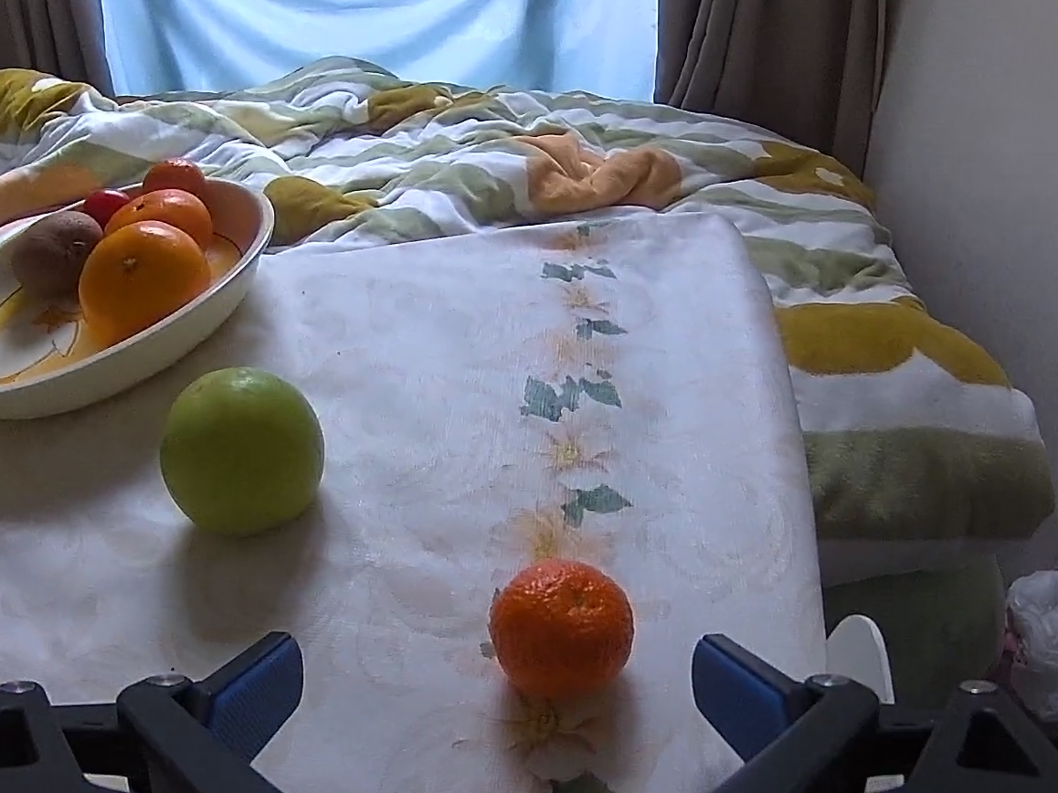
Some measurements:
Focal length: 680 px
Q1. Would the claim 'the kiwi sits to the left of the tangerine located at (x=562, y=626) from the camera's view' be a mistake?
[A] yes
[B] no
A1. B

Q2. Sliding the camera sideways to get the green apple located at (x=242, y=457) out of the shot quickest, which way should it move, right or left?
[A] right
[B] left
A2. A

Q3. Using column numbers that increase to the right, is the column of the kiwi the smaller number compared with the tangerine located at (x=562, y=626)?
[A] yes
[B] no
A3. A

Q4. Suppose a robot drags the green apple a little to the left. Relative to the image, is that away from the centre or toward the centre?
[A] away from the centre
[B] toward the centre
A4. A

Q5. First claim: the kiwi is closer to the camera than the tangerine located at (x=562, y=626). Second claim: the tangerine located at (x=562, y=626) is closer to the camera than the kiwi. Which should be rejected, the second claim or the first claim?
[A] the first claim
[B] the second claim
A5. A

